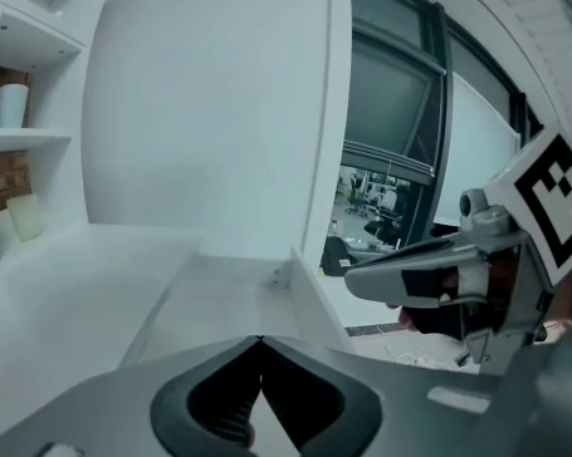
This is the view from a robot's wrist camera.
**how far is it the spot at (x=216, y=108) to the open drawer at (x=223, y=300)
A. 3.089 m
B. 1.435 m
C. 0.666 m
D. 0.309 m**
C

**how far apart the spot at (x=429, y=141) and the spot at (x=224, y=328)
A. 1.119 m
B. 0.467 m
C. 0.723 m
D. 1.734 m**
D

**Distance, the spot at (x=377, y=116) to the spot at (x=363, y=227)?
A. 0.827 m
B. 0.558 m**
A

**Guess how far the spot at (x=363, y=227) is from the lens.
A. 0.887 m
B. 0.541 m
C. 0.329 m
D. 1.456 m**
D

